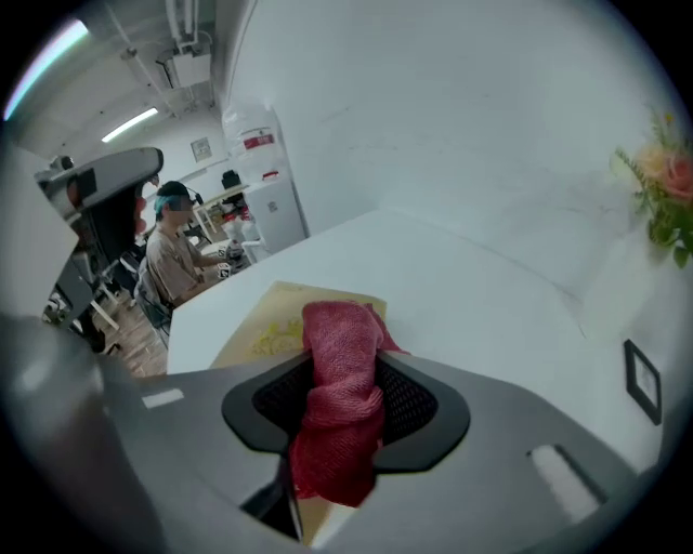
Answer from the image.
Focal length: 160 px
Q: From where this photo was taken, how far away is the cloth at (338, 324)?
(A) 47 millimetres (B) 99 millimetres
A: B
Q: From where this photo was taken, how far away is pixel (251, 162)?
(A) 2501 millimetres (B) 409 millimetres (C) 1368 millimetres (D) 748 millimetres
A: D
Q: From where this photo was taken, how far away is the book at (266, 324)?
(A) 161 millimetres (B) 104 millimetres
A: A
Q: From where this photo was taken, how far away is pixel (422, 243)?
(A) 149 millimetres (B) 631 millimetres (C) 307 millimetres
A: C
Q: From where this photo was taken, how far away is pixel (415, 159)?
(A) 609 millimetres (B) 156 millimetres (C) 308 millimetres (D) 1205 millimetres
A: C
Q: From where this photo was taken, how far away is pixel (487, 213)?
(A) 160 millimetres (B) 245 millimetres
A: B
